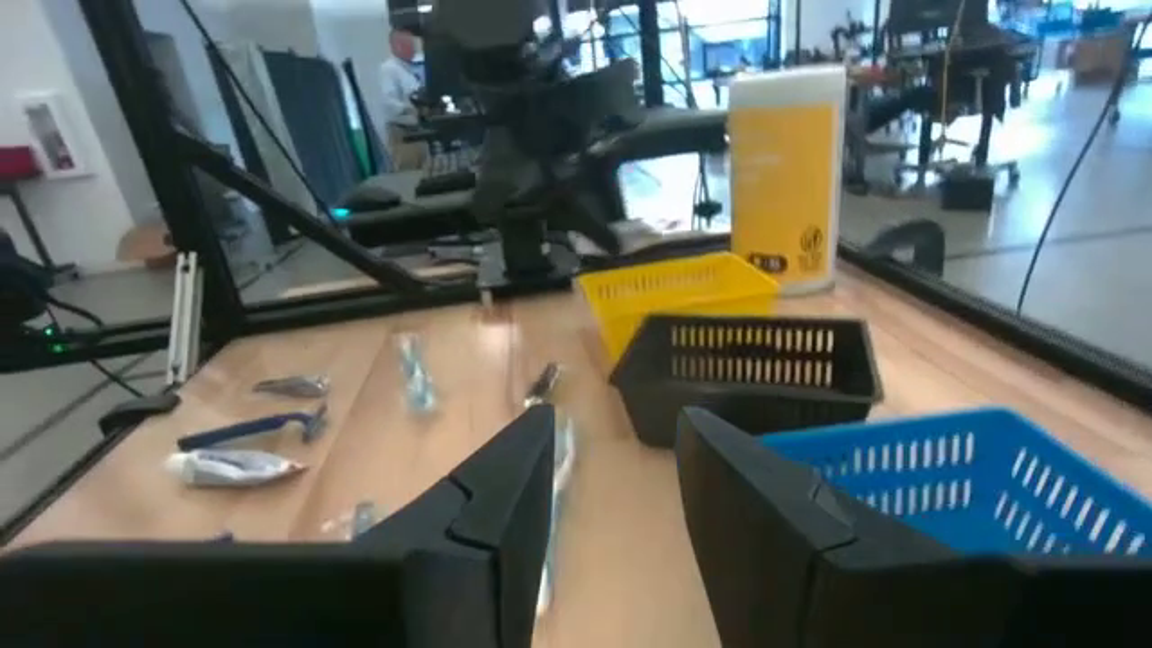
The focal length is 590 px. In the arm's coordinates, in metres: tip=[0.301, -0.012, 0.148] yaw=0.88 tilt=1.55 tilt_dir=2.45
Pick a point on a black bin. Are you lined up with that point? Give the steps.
Black bin: at (733, 362)
Where the gripper would land if it went straight down: below the picture
Offset right in the picture ≈ 0.098 m
Offset up in the picture ≈ 0.316 m
Picture right, in the arm's axes = (cos(yaw), sin(yaw)) = (cos(0.88), sin(0.88)) = (0.637, 0.771)
Picture up, in the arm's axes = (-sin(yaw), cos(yaw)) = (-0.771, 0.637)
Move = offset right * picture right + offset up * picture up = 0.098 * (0.637, 0.771) + 0.316 * (-0.771, 0.637) = (-0.181, 0.277) m
Target = tip + move = (0.301, -0.012) + (-0.181, 0.277) = (0.120, 0.265) m
Distance to move = sqrt((-0.181)^2 + 0.277^2) = 0.331 m
Lined up (within 0.02 m)? 0.331 >= 0.02, so no
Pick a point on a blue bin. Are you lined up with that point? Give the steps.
Blue bin: at (969, 474)
Where the gripper would land if it went straight down: below the picture
Offset right in the picture ≈ 0.174 m
Offset up in the picture ≈ 0.148 m
Picture right, in the arm's axes = (cos(yaw), sin(yaw)) = (cos(0.88), sin(0.88)) = (0.637, 0.771)
Picture up, in the arm's axes = (-sin(yaw), cos(yaw)) = (-0.771, 0.637)
Move = offset right * picture right + offset up * picture up = 0.174 * (0.637, 0.771) + 0.148 * (-0.771, 0.637) = (-0.003, 0.228) m
Target = tip + move = (0.301, -0.012) + (-0.003, 0.228) = (0.298, 0.216) m
Distance to move = sqrt((-0.003)^2 + 0.228^2) = 0.228 m
Lined up (within 0.02 m)? 0.228 >= 0.02, so no
